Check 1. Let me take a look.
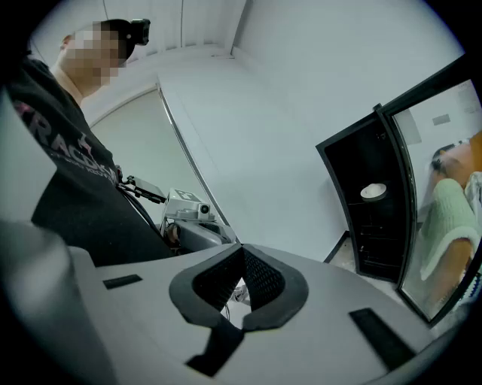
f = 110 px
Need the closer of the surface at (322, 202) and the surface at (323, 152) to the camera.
the surface at (323, 152)
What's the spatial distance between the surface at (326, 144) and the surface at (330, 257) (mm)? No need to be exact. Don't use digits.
nine hundred fifty-two millimetres
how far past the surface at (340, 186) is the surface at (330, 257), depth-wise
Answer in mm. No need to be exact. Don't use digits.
two hundred ninety-four millimetres
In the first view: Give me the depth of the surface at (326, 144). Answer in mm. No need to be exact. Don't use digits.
four hundred fifty millimetres
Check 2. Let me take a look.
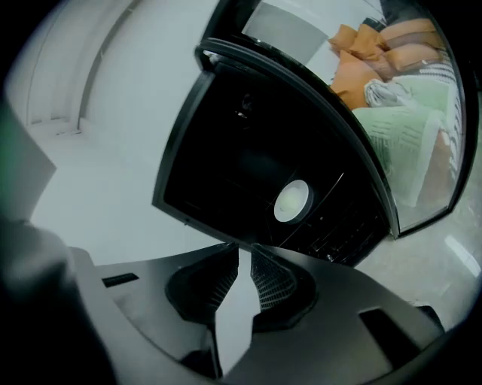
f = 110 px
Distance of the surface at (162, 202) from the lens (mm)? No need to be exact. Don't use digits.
two hundred twenty-seven millimetres
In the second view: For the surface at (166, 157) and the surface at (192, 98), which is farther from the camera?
the surface at (166, 157)
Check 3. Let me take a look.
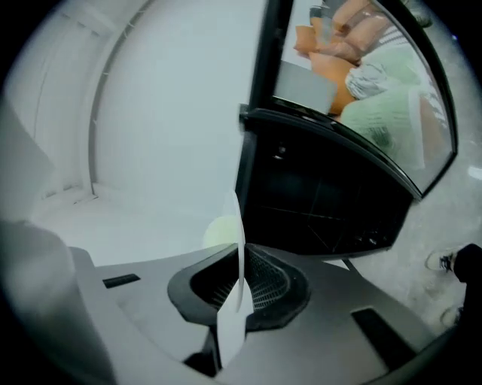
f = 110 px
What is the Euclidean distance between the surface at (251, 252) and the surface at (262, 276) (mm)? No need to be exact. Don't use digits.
twenty-two millimetres
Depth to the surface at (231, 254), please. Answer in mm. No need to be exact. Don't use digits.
ninety millimetres
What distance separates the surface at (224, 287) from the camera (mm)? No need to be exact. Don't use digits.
eighty millimetres
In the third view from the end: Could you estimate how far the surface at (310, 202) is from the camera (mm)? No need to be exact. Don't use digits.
eight hundred five millimetres
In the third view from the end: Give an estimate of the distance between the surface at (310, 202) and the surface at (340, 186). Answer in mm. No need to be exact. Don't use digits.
three hundred forty-six millimetres
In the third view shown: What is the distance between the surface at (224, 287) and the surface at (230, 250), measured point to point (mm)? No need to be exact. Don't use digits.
thirty-five millimetres
